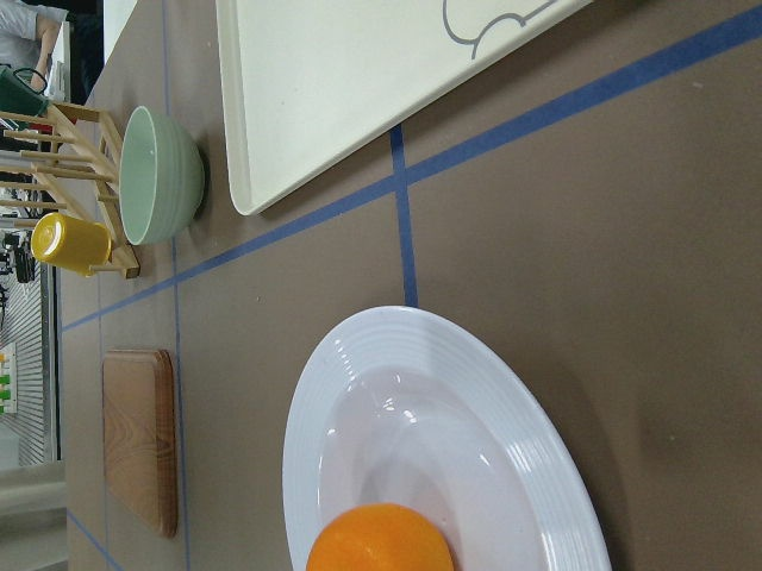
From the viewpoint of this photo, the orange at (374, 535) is 0.245m away.
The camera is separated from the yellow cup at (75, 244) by 0.710m.
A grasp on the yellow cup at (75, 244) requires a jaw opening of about 0.065m.
